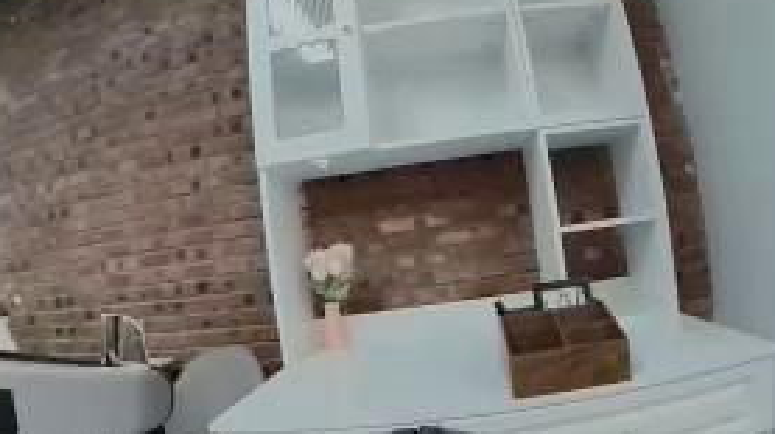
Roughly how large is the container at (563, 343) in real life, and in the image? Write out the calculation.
True size ≈ 20.1 cm
Edge pixels: (506, 347), (619, 326)
Size in pixels = sqrt((619 - 506)^2 + (347 - 326)^2) = 115 px
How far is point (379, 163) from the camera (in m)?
1.201
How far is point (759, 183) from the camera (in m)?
0.961
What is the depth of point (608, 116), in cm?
99.3
